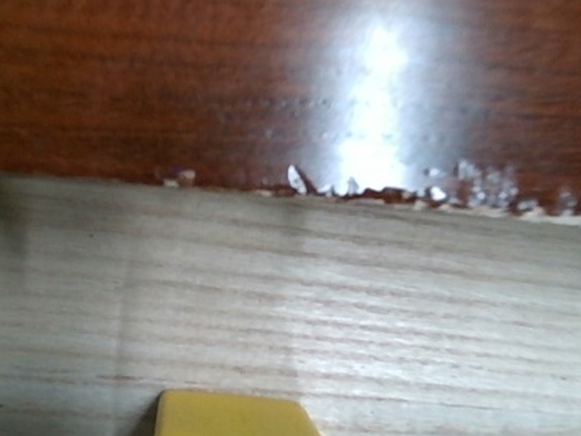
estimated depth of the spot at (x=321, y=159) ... 121 millimetres
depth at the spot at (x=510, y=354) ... 224 millimetres
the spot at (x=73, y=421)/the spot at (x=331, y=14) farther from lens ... the spot at (x=73, y=421)
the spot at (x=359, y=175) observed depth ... 122 millimetres
